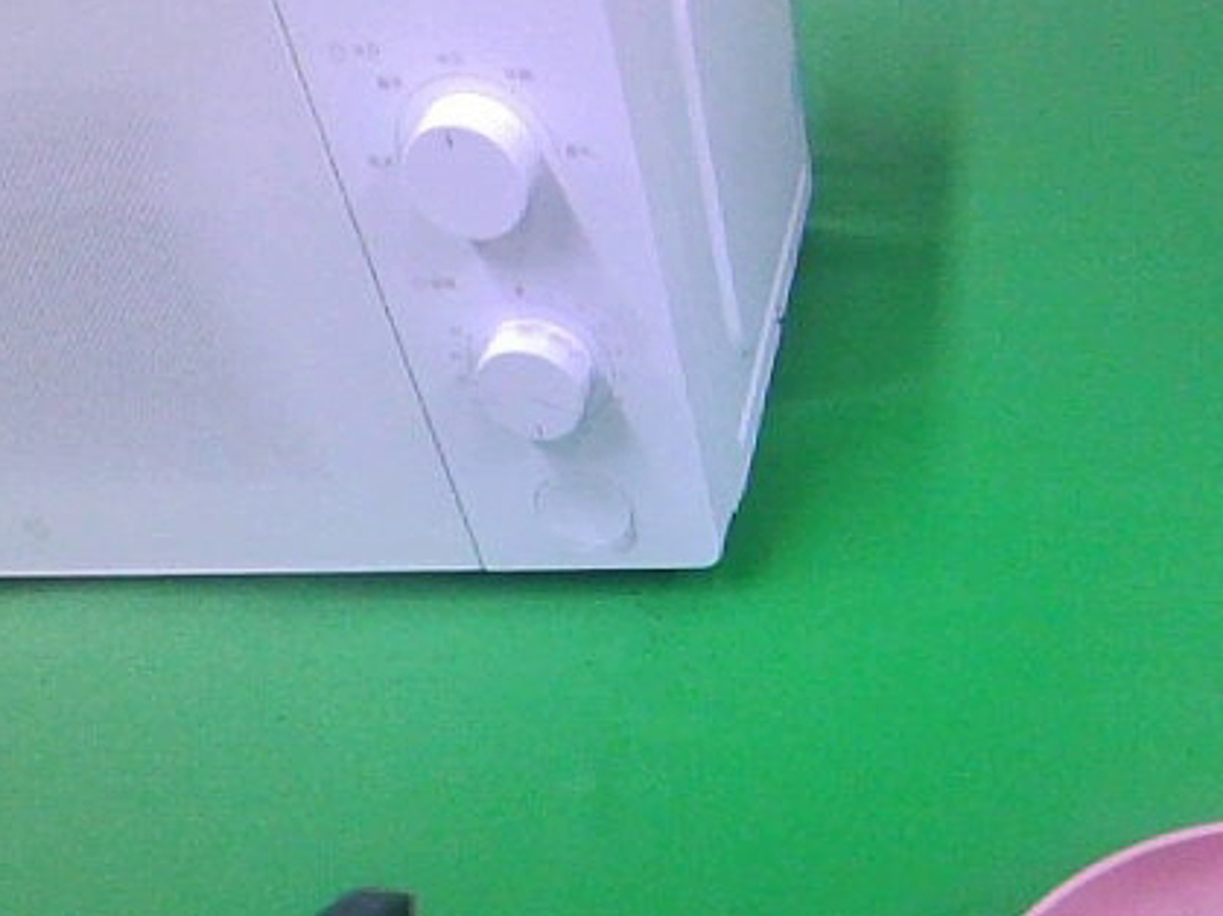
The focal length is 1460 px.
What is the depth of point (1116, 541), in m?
0.55
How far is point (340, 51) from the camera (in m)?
0.41
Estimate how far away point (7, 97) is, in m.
0.44
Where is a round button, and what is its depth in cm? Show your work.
Pixel: (468, 150)
Opposite edges: (445, 228), (493, 93)
Apparent span = √((493 - 445)² + (228 - 93)²) = 143 px
Physical span ≈ 4.1 cm
Distance from the camera = focal length · physical span / apparent span = 1460 · 4.1 / 143 = 41.9 cm
